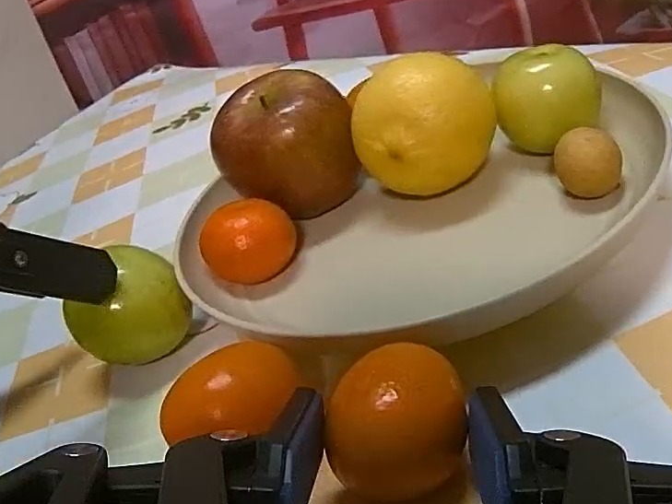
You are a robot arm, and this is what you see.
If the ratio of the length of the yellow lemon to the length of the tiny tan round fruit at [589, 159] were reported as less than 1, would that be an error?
Yes.
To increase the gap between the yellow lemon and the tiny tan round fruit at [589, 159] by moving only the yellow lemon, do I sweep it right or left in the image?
Left.
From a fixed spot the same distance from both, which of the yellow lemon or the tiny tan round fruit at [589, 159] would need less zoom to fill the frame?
The yellow lemon.
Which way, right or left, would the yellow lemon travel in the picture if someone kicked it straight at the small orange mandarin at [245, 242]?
Left.
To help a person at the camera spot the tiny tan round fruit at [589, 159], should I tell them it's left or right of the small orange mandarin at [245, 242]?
Right.
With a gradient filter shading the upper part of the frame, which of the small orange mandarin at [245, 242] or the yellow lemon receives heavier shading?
The yellow lemon.
